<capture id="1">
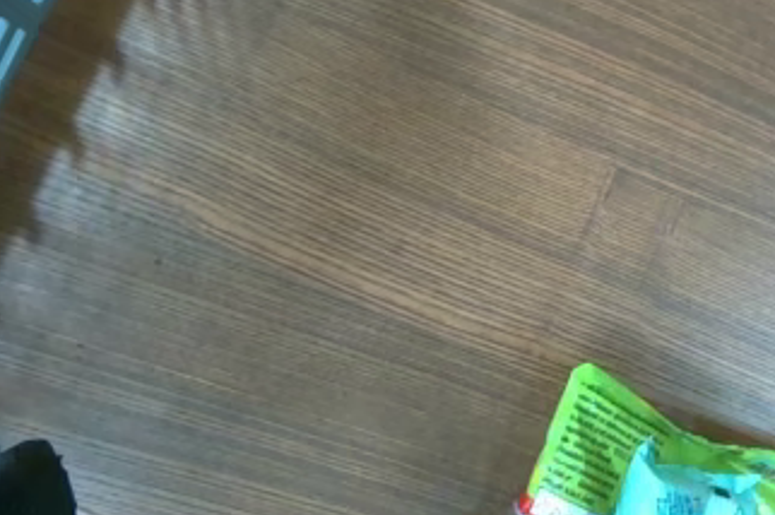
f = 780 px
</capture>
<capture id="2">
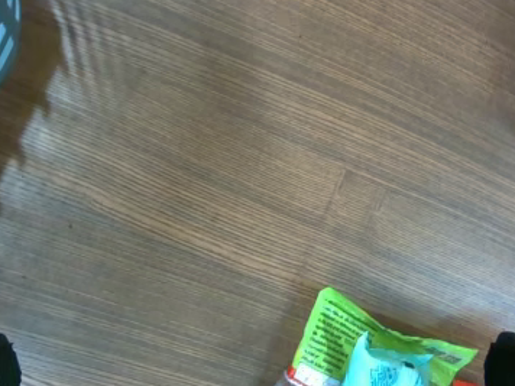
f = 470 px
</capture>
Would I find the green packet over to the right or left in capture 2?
right
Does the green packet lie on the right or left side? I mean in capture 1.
right
